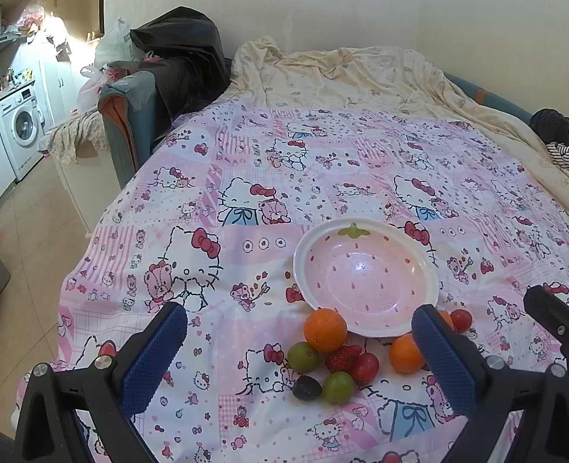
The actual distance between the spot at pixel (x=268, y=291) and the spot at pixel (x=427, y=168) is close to 48.3 centimeters.
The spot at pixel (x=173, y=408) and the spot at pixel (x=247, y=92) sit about 105.9 centimeters from each other.
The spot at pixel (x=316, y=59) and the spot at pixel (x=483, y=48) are 95.9 centimeters apart.
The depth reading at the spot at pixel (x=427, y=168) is 55.1 centimeters.
